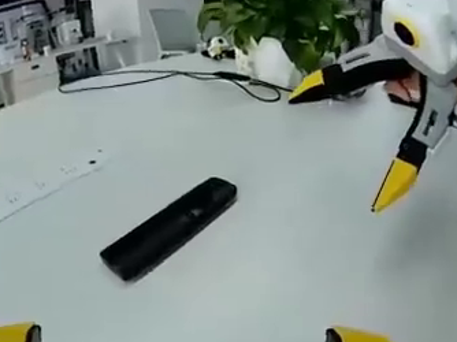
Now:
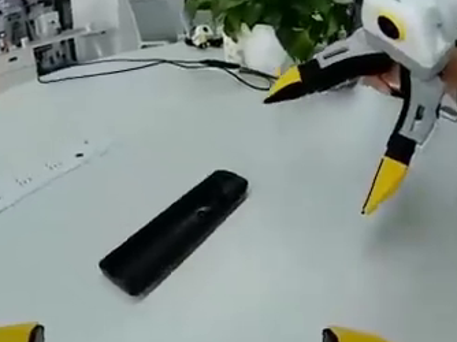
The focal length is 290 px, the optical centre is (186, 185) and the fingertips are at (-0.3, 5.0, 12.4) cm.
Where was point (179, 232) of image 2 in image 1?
[173, 229]
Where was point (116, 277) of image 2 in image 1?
[114, 264]
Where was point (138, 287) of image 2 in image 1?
[132, 273]
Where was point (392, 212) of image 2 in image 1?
[400, 216]
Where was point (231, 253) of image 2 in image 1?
[230, 253]
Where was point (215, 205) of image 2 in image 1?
[207, 208]
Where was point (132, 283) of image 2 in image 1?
[126, 270]
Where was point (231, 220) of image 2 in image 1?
[223, 221]
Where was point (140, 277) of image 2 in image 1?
[134, 264]
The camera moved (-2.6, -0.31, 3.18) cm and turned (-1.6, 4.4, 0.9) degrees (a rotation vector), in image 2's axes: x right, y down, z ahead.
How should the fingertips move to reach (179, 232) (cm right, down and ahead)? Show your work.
Same point in image 1: (173, 229)
Lens distortion: small
Corrected for the turn = (173, 229) rotated by (1.6, -4.4, -0.9) degrees = (151, 221)
Shift in x = 151 − 179 = -28 px
Pixels from centre = 151 − 186 = -35 px
Depth = (focal length × move right − pixels from centre × move ahead) / shift = (290 × (-2.6) − (-35) × 3.18) / (-28) = (-754 − (-111.3)) / (-28) = -642.7 / (-28) = 23.0 cm
Right of the camera = (x − centre x) × depth / focal length = (179 − 186) × 23.0 / 290 = -0.6 cm
Down from the camera = (y − centre y) × depth / focal length = (232 − 185) × 23.0 / 290 = 3.7 cm
From the fingertips = (right, down, depth) − fingertips = (-0.6, 3.7, 23.0) − (-0.3, 5.0, 12.4) = (-0.3, -1.3, 10.6) cm
Is that point where the fingertips would close? no
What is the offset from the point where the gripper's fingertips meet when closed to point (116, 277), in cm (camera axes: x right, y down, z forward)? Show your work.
Same point in image 1: (114, 264)
Lens distortion: small
Corrected for the turn = (114, 264) rotated by (1.6, -4.4, -0.9) degrees = (92, 258)
Shift in x = 92 − 116 = -24 px
Pixels from centre = 92 − 186 = -94 px
Depth = (focal length × move right − pixels from centre × move ahead) / shift = (290 × (-2.6) − (-94) × 3.18) / (-24) = (-754 − (-298.92)) / (-24) = -455.08 / (-24) = 19.0 cm
Right of the camera ≈ -4.8 cm
Down from the camera ≈ 6.3 cm
From the fingertips = (right, down, depth) − fingertips = (-4.8, 6.3, 19.0) − (-0.3, 5.0, 12.4) = (-4.5, 1.3, 6.6) cm
Is that point where the fingertips would close? no
